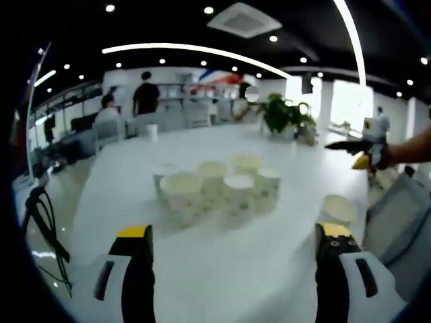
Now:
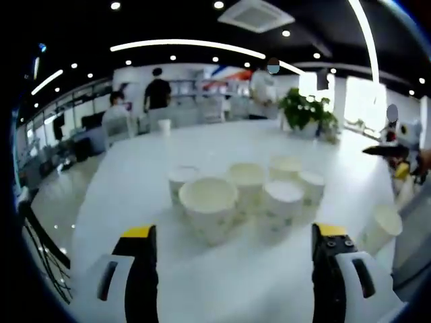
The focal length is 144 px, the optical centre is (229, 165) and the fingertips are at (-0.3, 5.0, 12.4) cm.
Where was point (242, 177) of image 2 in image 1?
[209, 172]
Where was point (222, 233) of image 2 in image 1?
[191, 214]
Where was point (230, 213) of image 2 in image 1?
[197, 198]
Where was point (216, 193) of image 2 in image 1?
[187, 183]
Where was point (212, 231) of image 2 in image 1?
[184, 212]
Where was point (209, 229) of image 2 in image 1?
[181, 210]
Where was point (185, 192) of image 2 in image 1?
[164, 182]
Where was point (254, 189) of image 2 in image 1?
[217, 180]
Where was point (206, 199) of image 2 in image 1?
[179, 187]
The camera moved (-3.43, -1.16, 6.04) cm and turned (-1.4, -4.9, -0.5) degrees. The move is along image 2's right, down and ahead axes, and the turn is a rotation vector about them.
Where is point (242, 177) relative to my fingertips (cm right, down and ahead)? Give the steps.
Same point in image 1: (209, 172)
Lens distortion: small
With the camera's turn undone = (209, 172) rotated by (1.4, 4.9, 0.5) degrees = (221, 168)
Disparity in x = 221 - 242 = -21 px
Pixels from centre = 221 - 229 = -8 px
Depth = (focal length * move right - pixels from centre * move ahead) / disparity = (144 * (-3.43) - (-8) * 6.04) / (-21) = (-493.92 - (-48.32)) / (-21) = -445.6 / (-21) = 21.2 cm
Right of the camera ~ 2.0 cm
Down from the camera ~ 1.9 cm
Offset = (right, down, depth) - fingertips = (2.0, 1.9, 21.2) - (-0.3, 5.0, 12.4) = (2.3, -3.1, 8.8) cm
Between the fingers? no
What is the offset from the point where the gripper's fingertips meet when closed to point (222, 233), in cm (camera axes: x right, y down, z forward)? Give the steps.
Same point in image 1: (191, 214)
Lens distortion: small
With the camera's turn undone = (191, 214) rotated by (1.4, 4.9, 0.5) degrees = (204, 209)
Disparity in y = 209 - 233 = -24 px
Pixels from centre = 209 - 165 = 44 px
Depth = (focal length * move down - pixels from centre * move ahead) / disparity = (144 * (-1.16) - 44 * 6.04) / (-24) = (-167.04 - 265.76) / (-24) = -432.8 / (-24) = 18.0 cm
Right of the camera ~ -0.9 cm
Down from the camera ~ 9.3 cm
Offset = (right, down, depth) - fingertips = (-0.9, 9.3, 18.0) - (-0.3, 5.0, 12.4) = (-0.6, 4.3, 5.6) cm
Between the fingers? no
